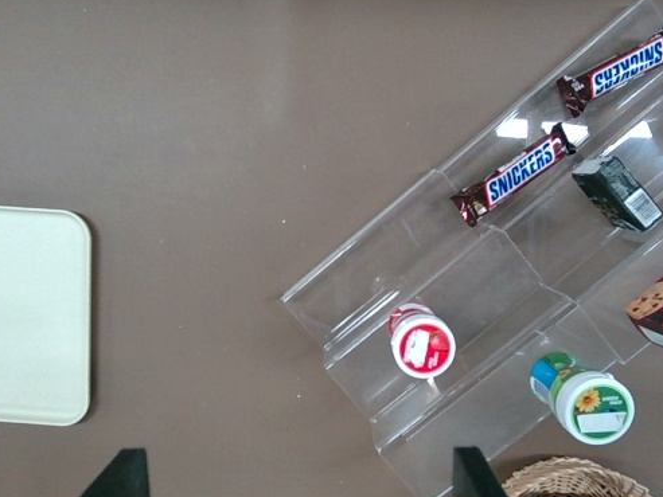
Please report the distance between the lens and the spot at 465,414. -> 523 millimeters
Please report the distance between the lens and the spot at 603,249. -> 585 millimeters
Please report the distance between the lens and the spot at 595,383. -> 368 millimeters
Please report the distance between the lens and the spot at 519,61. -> 582 millimeters
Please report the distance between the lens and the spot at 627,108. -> 570 millimeters
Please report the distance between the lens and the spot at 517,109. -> 580 millimeters
